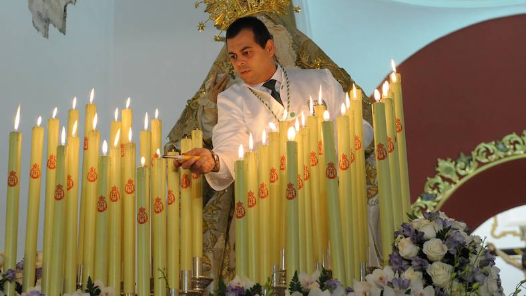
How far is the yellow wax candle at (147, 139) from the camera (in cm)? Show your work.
Edge pixels: (147, 112), (146, 166)
Physical span ≈ 18.1 cm
Span in pixels = sqrt((147 - 146)^2 + (166 - 112)^2) = 54 px
Focal length ≈ 840 px
Depth = focal length * physical span / span in pixels = 840 * 18.1 / 54 = 281.6 cm
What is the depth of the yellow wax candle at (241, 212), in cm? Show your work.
Edge pixels: (240, 145), (242, 279)
Physical span ≈ 37.5 cm
Span in pixels = sqrt((242 - 240)^2 + (279 - 145)^2) = 134 px
Depth = focal length * physical span / span in pixels = 840 * 37.5 / 134 = 235.1 cm
